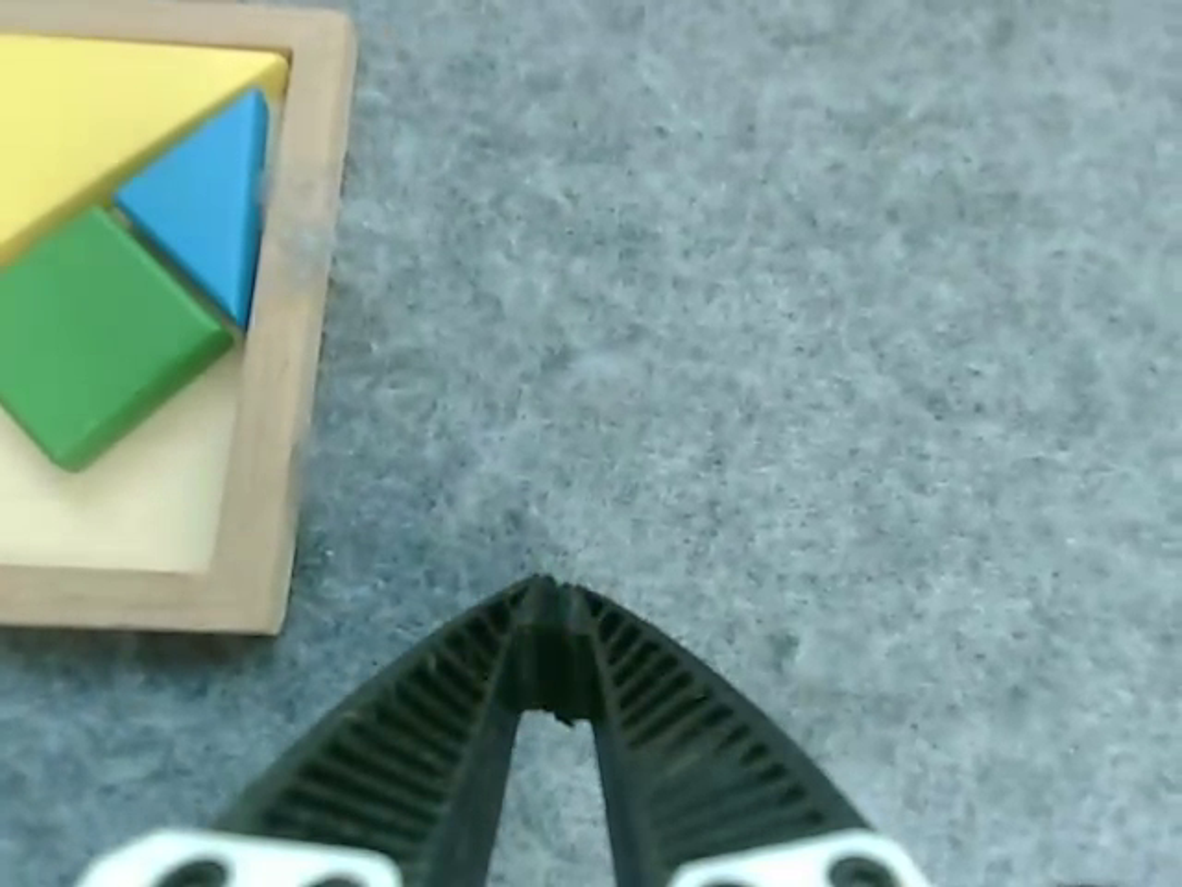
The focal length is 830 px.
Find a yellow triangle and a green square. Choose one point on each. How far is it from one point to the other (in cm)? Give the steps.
Yellow triangle: pixel (96, 106), depth: about 15.4 cm
Green square: pixel (104, 337), depth: about 14.1 cm
Gap across the image: about 4.5 cm
Depth gap = 15.4 - 14.1 = 1.3 cm
Total distance = sqrt(gap across the image^2 + depth gap^2) = sqrt(4.5^2 + 1.3^2) = 4.7 cm
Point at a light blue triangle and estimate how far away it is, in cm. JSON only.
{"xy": [194, 202], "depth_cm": 15.0}
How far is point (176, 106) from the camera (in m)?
0.155
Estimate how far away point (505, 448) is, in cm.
15.2
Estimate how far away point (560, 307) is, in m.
0.159
